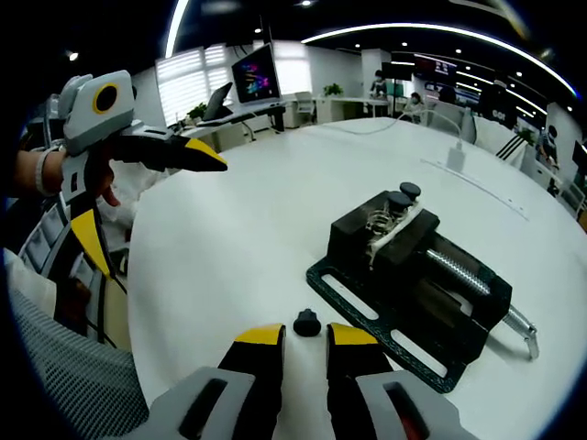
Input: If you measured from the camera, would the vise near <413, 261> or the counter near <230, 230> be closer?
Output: the vise
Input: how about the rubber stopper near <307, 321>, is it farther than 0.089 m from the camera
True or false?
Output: true
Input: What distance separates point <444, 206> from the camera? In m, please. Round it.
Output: 0.22 m
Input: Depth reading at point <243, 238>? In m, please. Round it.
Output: 0.21 m
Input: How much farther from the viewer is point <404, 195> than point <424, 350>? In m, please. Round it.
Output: 0.03 m
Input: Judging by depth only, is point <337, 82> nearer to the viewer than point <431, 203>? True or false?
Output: false
